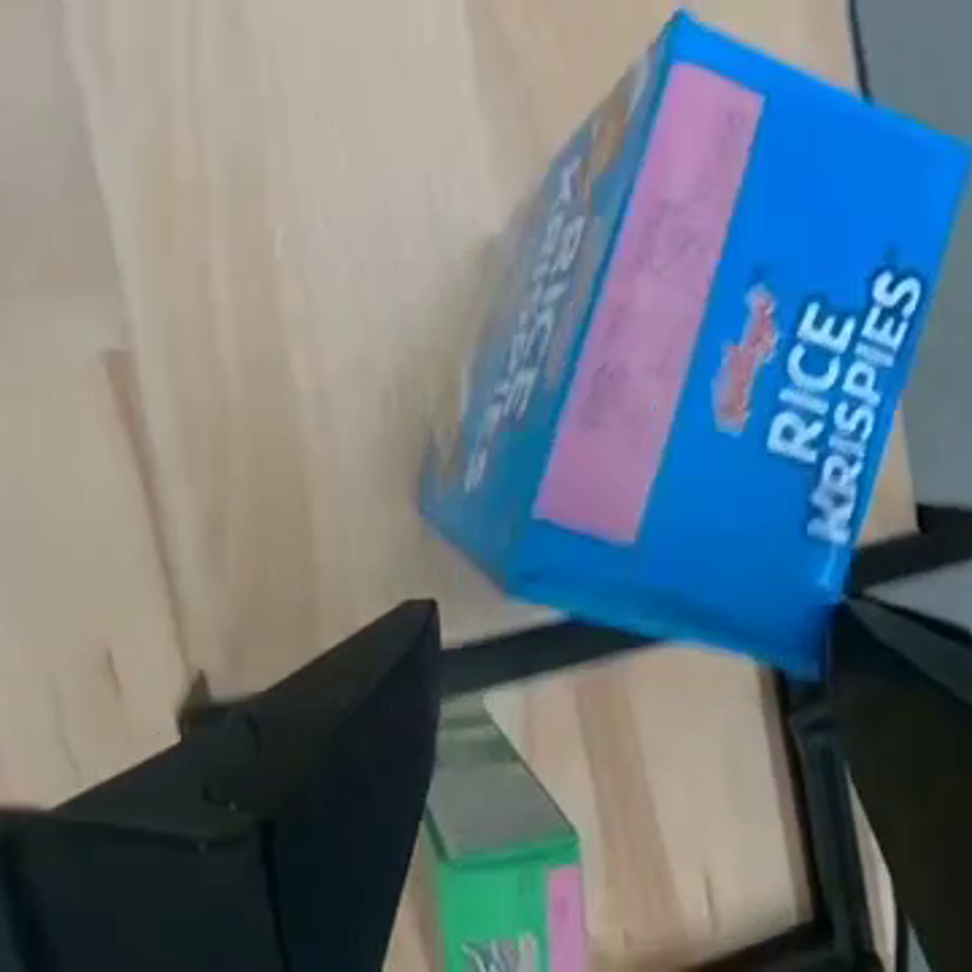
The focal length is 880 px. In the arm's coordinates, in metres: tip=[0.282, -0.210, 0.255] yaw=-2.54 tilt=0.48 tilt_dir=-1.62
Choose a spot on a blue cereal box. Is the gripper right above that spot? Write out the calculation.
Blue cereal box: pixel (652, 471)
Spot straight below the gripper: (642, 639)
Gap right in the image ≈ -0.001 m
Gap up in the image ≈ 0.021 m
Image right, in the arm's axes = (cos(yaw), sin(yaw)) = (cos(-2.54), sin(-2.54)) = (-0.824, -0.566)
Image up, in the arm's axes = (-sin(yaw), cos(yaw)) = (0.566, -0.824)
Move = gap right × image right + gap up × image up = -0.001 × (-0.824, -0.566) + 0.021 × (0.566, -0.824) = (0.013, -0.017) m
Goal = tip + move = (0.282, -0.210) + (0.013, -0.017) = (0.295, -0.227) m
Distance to move = √(0.013² + (-0.017)²) = 0.021 m
Lined up (within 0.02 m)? 0.021 ≥ 0.02, so no
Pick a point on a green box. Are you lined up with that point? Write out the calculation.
Green box: pixel (503, 838)
Spot straight below the gripper: (642, 639)
Gap right in the image ≈ 0.019 m, ignoring height (the point only appears left of the landing spot because of the viewpoint)
Gap up in the image ≈ -0.081 m
Image right, in the arm's axes = (cos(yaw), sin(yaw)) = (cos(-2.54), sin(-2.54)) = (-0.824, -0.566)
Image up, in the arm's axes = (-sin(yaw), cos(yaw)) = (0.566, -0.824)
Move = gap right × image right + gap up × image up = 0.019 × (-0.824, -0.566) + (-0.081) × (0.566, -0.824) = (-0.062, 0.056) m
Goal = tip + move = (0.282, -0.210) + (-0.062, 0.056) = (0.220, -0.154) m
Distance to move = √((-0.062)² + 0.056²) = 0.084 m
Lined up (within 0.02 m)? 0.084 ≥ 0.02, so no
